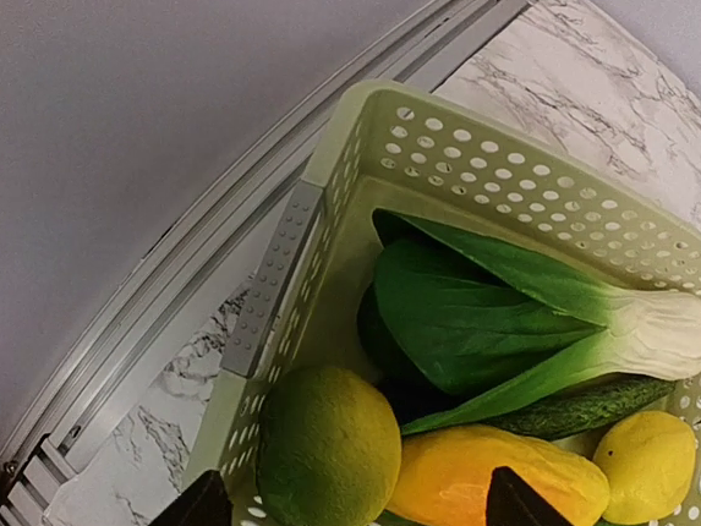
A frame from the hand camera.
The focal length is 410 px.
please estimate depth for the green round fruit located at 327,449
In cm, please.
14.1 centimetres

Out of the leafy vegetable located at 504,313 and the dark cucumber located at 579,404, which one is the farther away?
the dark cucumber

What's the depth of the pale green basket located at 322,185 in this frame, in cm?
16.7 centimetres

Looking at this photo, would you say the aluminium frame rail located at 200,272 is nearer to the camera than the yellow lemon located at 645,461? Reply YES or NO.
NO

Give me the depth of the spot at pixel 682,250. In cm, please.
19.2 centimetres

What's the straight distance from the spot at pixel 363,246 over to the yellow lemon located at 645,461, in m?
0.207 metres

